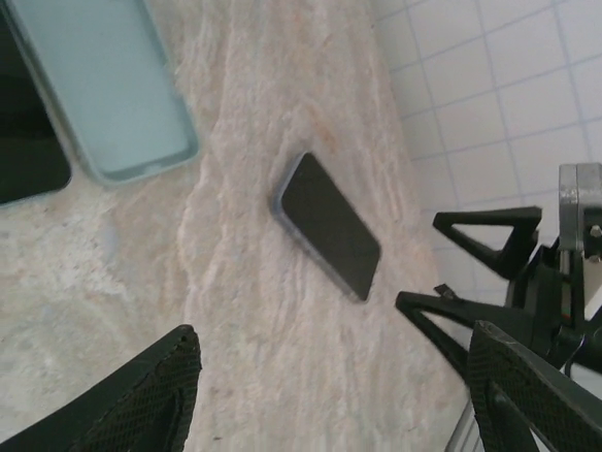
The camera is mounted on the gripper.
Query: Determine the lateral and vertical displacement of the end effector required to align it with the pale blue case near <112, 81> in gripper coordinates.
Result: Left 12.9 cm; up 3.0 cm
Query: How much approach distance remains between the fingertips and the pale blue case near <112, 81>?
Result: 17.3 cm
